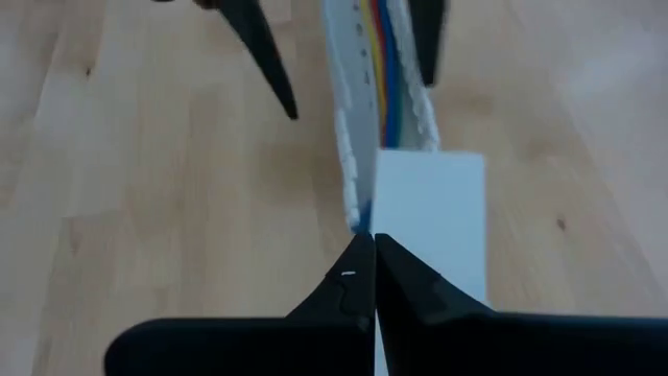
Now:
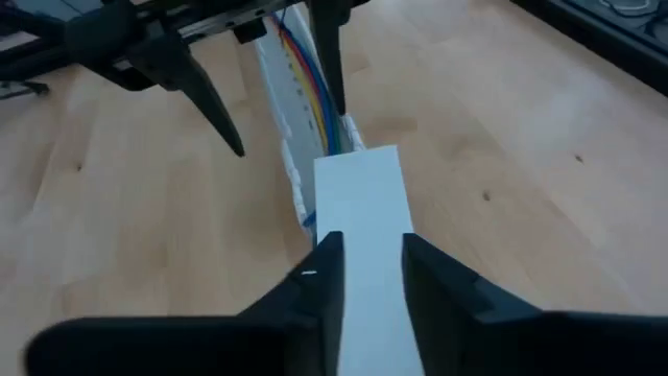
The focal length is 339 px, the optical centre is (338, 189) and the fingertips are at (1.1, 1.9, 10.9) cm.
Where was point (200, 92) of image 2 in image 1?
[257, 35]
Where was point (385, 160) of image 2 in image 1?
[467, 171]
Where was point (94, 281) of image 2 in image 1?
[103, 220]
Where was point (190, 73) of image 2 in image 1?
[244, 4]
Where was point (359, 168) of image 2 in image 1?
[433, 173]
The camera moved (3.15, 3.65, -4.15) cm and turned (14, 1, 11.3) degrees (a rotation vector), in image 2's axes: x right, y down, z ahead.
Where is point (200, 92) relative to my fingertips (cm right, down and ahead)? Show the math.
Same point in image 1: (257, 35)
Lens distortion: small
With the camera's turn undone = (257, 35) rotated by (-14, -1, -11.3) degrees = (238, 143)
Parallax in y = 143 − 92 = 51 px
Pixels from centre = 143 − 189 = -46 px
Depth = (focal length × move down − pixels from centre × move ahead) / parallax = (339 × 3.65 − (-46) × (-4.15)) / 51 = (1237.35 − 190.9) / 51 = 1046.45 / 51 = 20.5 cm
Right of the camera = (x − centre x) × depth / focal length = (200 − 338) × 20.5 / 339 = -8.3 cm
Down from the camera = (y − centre y) × depth / focal length = (92 − 189) × 20.5 / 339 = -5.9 cm
From the fingertips = (right, down, depth) − fingertips = (-8.3, -5.9, 20.5) − (1.1, 1.9, 10.9) = (-9.4, -7.8, 9.6) cm
Is that point where the fingertips would close? no
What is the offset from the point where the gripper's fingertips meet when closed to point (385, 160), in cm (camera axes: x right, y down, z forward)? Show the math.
Same point in image 1: (467, 171)
Lens distortion: small
With the camera's turn undone = (467, 171) rotated by (-14, -1, -11.3) degrees = (463, 229)
Parallax in x = 463 − 385 = 78 px
Pixels from centre = 463 − 338 = 125 px
Depth = (focal length × move right − pixels from centre × move ahead) / parallax = (339 × 3.15 − 125 × (-4.15)) / 78 = (1067.85 − (-518.75)) / 78 = 1586.6 / 78 = 20.3 cm
Right of the camera = (x − centre x) × depth / focal length = (385 − 338) × 20.3 / 339 = 2.8 cm
Down from the camera = (y − centre y) × depth / focal length = (160 − 189) × 20.3 / 339 = -1.7 cm
From the fingertips = (right, down, depth) − fingertips = (2.8, -1.7, 20.3) − (1.1, 1.9, 10.9) = (1.7, -3.6, 9.4) cm
Is that point where the fingertips would close? no
